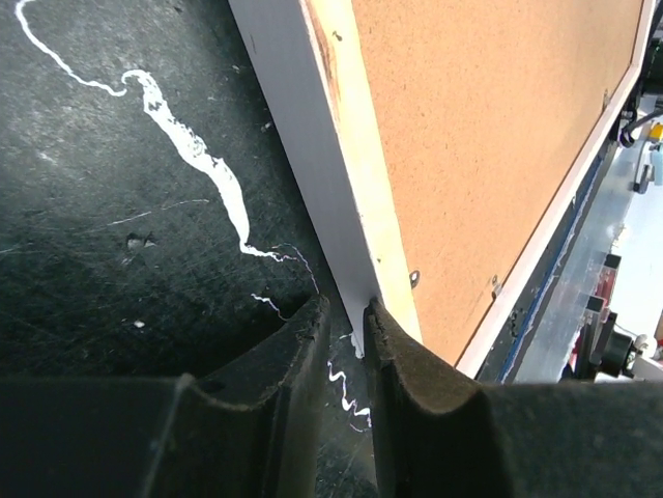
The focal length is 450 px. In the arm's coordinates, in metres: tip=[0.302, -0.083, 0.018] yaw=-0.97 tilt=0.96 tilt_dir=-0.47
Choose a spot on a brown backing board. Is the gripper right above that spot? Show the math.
Brown backing board: pixel (495, 72)
Where the gripper would land: (338, 305)
Gap right in the picture ≈ 0.108 m
Gap up in the picture ≈ 0.065 m
Picture right, in the arm's axes = (cos(yaw), sin(yaw)) = (cos(-0.97), sin(-0.97)) = (0.565, -0.825)
Picture up, in the arm's axes = (-sin(yaw), cos(yaw)) = (0.825, 0.565)
Move = gap right * picture right + gap up * picture up = 0.108 * (0.565, -0.825) + 0.065 * (0.825, 0.565) = (0.115, -0.052) m
New position = tip + move = (0.302, -0.083) + (0.115, -0.052) = (0.417, -0.135) m
Distance to move = sqrt(0.115^2 + (-0.052)^2) = 0.126 m
Lined up (within 0.02 m)? 0.126 >= 0.02, so no
